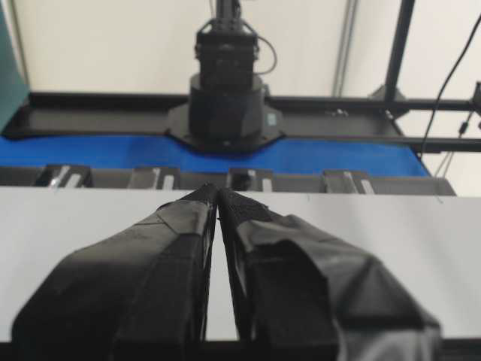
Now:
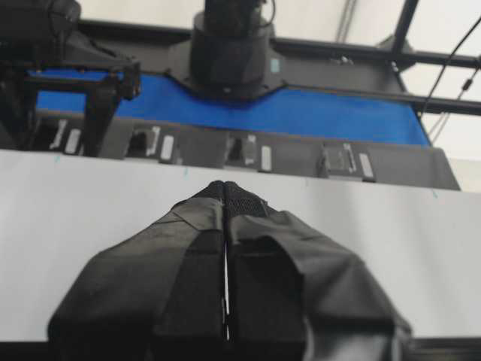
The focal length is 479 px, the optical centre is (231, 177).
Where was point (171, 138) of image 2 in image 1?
[172, 176]
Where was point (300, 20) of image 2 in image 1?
[294, 88]
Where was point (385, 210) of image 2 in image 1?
[391, 217]
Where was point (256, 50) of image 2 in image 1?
[252, 103]
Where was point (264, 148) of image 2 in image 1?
[264, 180]
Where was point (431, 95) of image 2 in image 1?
[426, 136]
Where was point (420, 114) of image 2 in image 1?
[420, 155]
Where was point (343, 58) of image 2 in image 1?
[337, 110]
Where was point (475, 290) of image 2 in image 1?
out of view
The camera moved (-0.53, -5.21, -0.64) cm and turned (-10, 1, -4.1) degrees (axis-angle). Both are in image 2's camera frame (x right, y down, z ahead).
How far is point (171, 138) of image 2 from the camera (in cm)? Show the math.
In image 1: (172, 176)
Lens distortion: small
Corrected for the turn = (172, 176) rotated by (10, -1, 4.1) degrees = (166, 87)
Parallax in y = 87 - 138 = -51 px
Pixels from centre = 87 - 177 = -90 px
Depth = (focal length * move down - pixels from centre * move ahead) / parallax = (479 * (-5.21) - (-90) * (-0.64)) / (-51) = (-2495.59 - 57.6) / (-51) = -2553.19 / (-51) = 50.1 cm
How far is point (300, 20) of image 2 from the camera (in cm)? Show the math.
In image 1: (294, 88)
Lens distortion: small
Corrected for the turn = (294, 88) rotated by (10, -1, 4.1) degrees = (298, 3)
Parallax in y = 3 - 20 = -17 px
Pixels from centre = 3 - 177 = -174 px
Depth = (focal length * move down - pixels from centre * move ahead) / parallax = (479 * (-5.21) - (-174) * (-0.64)) / (-17) = (-2495.59 - 111.36) / (-17) = -2606.95 / (-17) = 153.3 cm
